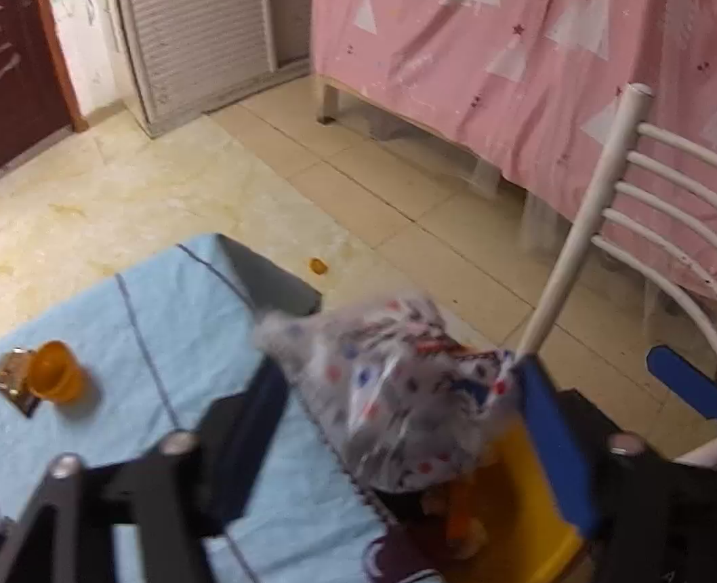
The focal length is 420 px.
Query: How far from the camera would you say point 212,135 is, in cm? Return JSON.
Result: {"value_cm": 181.1}
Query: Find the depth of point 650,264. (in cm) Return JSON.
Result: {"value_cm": 94.9}
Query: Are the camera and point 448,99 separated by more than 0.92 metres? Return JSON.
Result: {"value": true}
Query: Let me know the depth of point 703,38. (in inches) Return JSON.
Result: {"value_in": 25.0}
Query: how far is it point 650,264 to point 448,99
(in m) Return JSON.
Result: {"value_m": 0.809}
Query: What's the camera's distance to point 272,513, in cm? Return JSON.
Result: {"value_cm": 18.9}
